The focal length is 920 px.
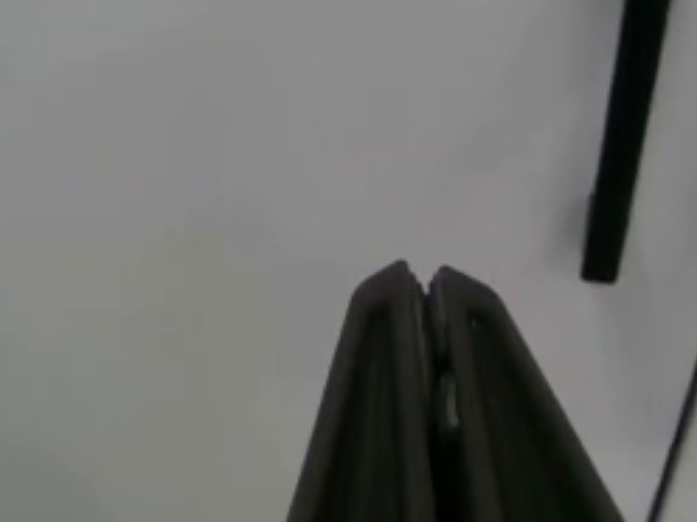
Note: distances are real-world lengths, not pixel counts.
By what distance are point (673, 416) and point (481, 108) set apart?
0.141m

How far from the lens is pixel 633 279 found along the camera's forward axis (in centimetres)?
29.8

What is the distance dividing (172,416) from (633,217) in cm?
21.2

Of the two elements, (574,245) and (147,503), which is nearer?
(574,245)

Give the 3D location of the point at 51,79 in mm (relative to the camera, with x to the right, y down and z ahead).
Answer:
(-97, -58, 301)

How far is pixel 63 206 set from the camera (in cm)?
33.2

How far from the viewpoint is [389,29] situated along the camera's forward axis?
26.6 centimetres

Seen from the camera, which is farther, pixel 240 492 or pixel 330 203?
pixel 240 492

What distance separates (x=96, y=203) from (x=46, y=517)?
215 mm

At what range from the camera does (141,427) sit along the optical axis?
0.400 m

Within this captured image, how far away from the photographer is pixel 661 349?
0.313 m

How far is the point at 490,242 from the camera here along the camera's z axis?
0.301 m

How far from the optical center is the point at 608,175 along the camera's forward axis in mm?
253

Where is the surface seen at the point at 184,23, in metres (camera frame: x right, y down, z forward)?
(-0.049, -0.071, 0.278)

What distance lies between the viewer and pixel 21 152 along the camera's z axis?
321 millimetres

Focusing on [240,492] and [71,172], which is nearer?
[71,172]

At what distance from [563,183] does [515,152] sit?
18mm

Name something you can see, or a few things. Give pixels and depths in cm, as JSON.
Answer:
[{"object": "white cabinet doors", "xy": [307, 124], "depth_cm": 29.0}]
